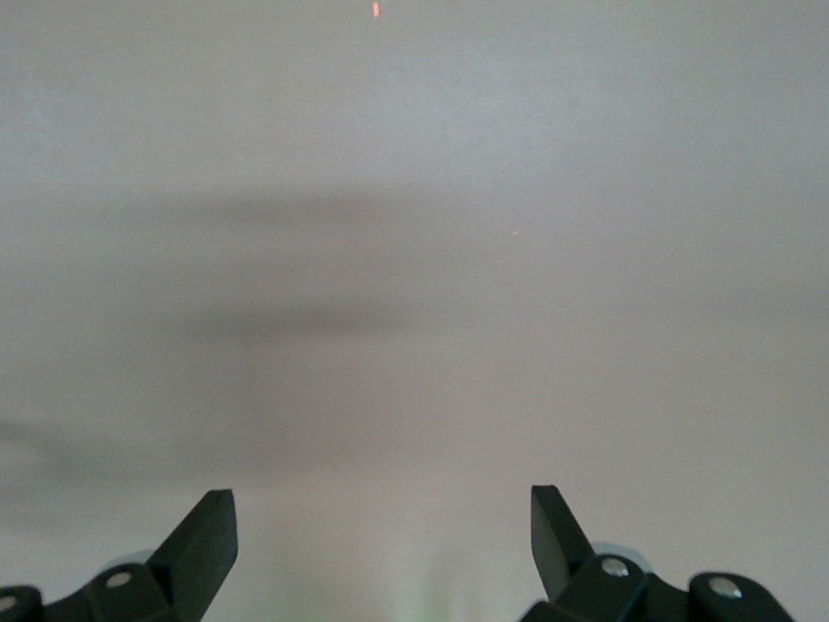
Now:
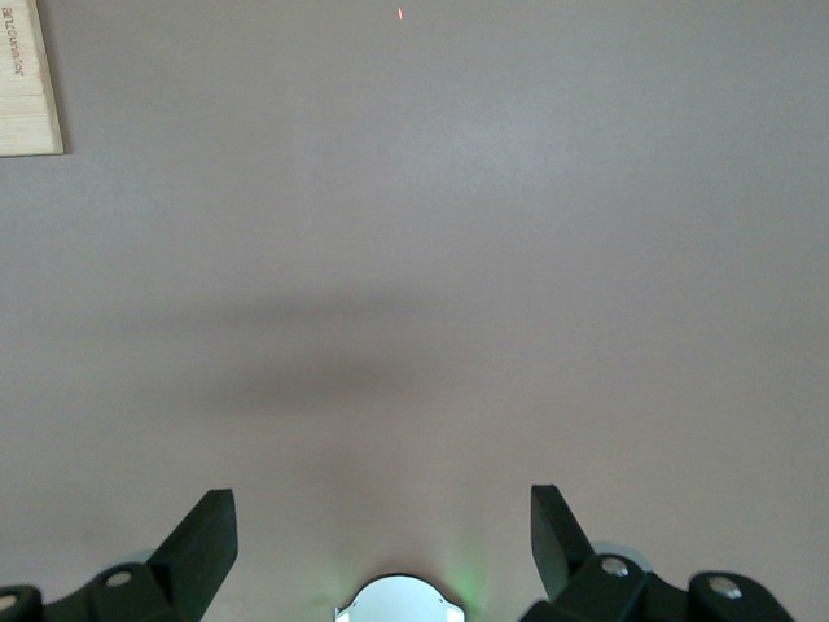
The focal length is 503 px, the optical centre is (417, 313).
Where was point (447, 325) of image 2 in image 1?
[416, 403]
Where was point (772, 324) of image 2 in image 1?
[793, 414]
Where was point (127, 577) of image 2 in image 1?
on the gripper
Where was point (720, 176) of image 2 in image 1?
[757, 245]
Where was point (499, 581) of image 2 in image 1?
out of view
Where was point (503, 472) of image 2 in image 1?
[472, 560]
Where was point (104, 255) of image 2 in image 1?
out of view
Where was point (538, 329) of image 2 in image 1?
[524, 411]
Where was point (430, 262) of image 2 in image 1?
[399, 330]
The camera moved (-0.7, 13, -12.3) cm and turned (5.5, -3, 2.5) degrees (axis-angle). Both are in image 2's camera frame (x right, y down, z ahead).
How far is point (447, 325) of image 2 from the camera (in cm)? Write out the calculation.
In image 1: (416, 403)
Lens distortion: small
Corrected for the turn = (416, 403) rotated by (-5.5, 3, -2.5) degrees = (448, 453)
Shift in y = 453 - 325 = 128 px
Pixels from centre = 453 - 313 = 140 px
Depth = (focal length * move down - pixels from centre * move ahead) / shift = (503 * 13 - 140 * (-12.3)) / 128 = (6539 - (-1722)) / 128 = 8261 / 128 = 64.5 cm
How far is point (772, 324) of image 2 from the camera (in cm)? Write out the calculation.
In image 1: (793, 414)
Lens distortion: small
Corrected for the turn = (793, 414) rotated by (-5.5, 3, -2.5) degrees = (851, 453)
Shift in y = 453 - 324 = 129 px
Pixels from centre = 453 - 313 = 140 px
Depth = (focal length * move down - pixels from centre * move ahead) / shift = (503 * 13 - 140 * (-12.3)) / 129 = (6539 - (-1722)) / 129 = 8261 / 129 = 64.0 cm
